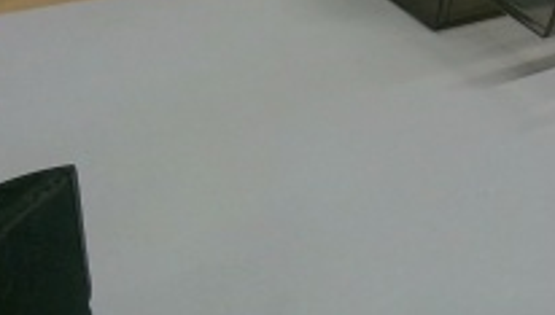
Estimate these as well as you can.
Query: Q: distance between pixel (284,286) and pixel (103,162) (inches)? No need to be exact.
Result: about 4 inches
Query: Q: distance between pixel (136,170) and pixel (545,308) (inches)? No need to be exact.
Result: about 7 inches
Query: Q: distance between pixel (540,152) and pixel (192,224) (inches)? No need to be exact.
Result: about 6 inches
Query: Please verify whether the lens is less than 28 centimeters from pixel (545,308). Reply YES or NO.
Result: YES
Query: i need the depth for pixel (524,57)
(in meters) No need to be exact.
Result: about 0.33 meters
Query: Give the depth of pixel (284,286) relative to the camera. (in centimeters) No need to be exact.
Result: about 21 centimeters
